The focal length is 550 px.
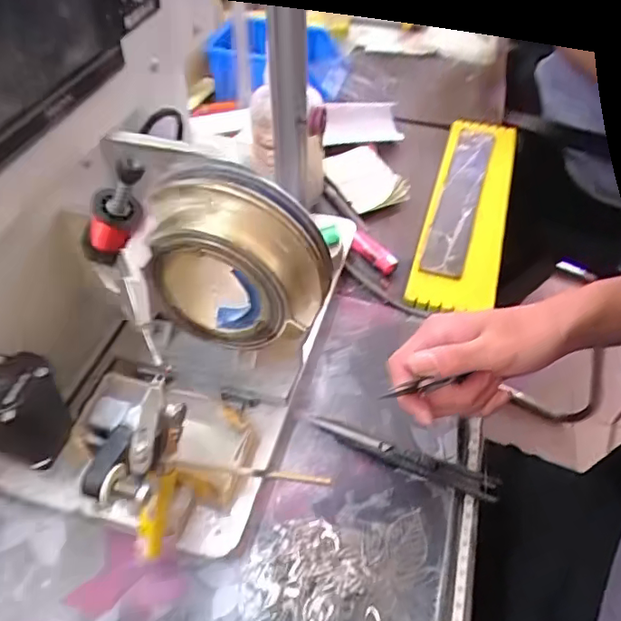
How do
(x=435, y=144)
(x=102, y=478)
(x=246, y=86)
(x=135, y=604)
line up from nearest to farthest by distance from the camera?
(x=102, y=478), (x=135, y=604), (x=246, y=86), (x=435, y=144)

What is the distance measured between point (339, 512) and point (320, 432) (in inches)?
2.48

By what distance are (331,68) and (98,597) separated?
63.1 cm

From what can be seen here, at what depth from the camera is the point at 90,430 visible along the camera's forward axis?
295mm

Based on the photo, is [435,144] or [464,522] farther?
[435,144]

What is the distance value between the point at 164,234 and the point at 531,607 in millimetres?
419

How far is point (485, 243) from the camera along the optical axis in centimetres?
55.7

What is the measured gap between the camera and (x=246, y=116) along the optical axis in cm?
66.1

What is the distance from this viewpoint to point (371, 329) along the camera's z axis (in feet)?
1.64

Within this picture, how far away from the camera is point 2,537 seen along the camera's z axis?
0.37 meters

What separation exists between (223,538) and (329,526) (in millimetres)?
74

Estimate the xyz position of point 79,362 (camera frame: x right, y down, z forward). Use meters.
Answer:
(-0.195, 0.044, 0.462)

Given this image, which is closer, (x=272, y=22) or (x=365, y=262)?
(x=272, y=22)

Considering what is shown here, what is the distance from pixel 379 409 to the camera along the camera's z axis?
449mm

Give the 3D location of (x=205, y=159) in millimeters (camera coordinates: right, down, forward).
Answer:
(-57, -83, 301)

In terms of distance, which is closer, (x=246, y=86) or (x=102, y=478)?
(x=102, y=478)

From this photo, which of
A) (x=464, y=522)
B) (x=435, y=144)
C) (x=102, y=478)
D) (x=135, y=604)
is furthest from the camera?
(x=435, y=144)

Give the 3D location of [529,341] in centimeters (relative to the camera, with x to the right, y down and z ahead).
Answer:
(13.7, 2.0, 34.3)

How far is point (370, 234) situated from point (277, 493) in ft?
0.96

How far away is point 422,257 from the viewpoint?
538mm

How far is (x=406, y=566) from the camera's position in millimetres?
360

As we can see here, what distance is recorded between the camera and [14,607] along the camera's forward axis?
0.34m

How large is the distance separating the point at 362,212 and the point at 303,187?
7.2cm
